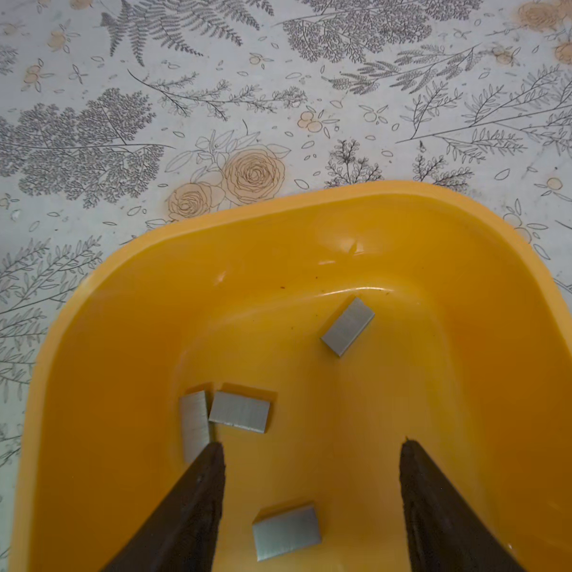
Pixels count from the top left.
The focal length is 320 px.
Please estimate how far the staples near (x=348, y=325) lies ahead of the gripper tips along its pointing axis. 2.6 in.
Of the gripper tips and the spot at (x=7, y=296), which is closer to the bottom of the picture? The gripper tips.
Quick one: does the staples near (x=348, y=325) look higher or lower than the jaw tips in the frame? Higher.
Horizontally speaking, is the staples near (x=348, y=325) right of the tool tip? Yes.
